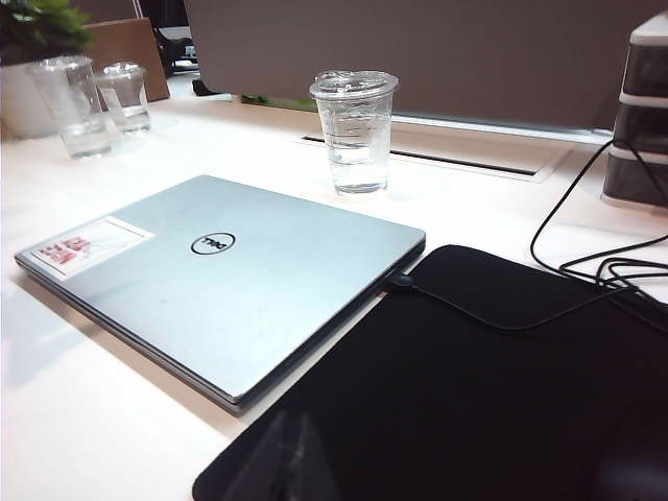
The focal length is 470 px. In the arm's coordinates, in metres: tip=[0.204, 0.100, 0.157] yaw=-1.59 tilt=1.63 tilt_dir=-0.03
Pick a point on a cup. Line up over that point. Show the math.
Cup: at (355, 129)
Where the gripper would land: below the picture
Error right in the picture ≈ 0.016 m
Error up in the picture ≈ 0.431 m
Picture right, in the arm's axes = (cos(yaw), sin(yaw)) = (cos(-1.59), sin(-1.59)) = (-0.019, -1.000)
Picture up, in the arm's axes = (-sin(yaw), cos(yaw)) = (1.000, -0.019)
Move = error right × picture right + error up × picture up = 0.016 × (-0.019, -1.000) + 0.431 × (1.000, -0.019) = (0.431, -0.024) m
Target = tip + move = (0.204, 0.100) + (0.431, -0.024) = (0.635, 0.076) m
Distance to move = √(0.431² + (-0.024)²) = 0.432 m
Already lined up (within 0.02 m)? 0.432 ≥ 0.02, so no
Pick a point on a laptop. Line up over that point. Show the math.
Laptop: at (220, 271)
Where the gripper would land: below the picture
Error right in the picture ≈ -0.101 m
Error up in the picture ≈ 0.269 m
Picture right, in the arm's axes = (cos(yaw), sin(yaw)) = (cos(-1.59), sin(-1.59)) = (-0.019, -1.000)
Picture up, in the arm's axes = (-sin(yaw), cos(yaw)) = (1.000, -0.019)
Move = error right × picture right + error up × picture up = -0.101 × (-0.019, -1.000) + 0.269 × (1.000, -0.019) = (0.271, 0.096) m
Target = tip + move = (0.204, 0.100) + (0.271, 0.096) = (0.475, 0.196) m
Distance to move = √(0.271² + 0.096²) = 0.288 m
Already lined up (within 0.02 m)? 0.288 ≥ 0.02, so no
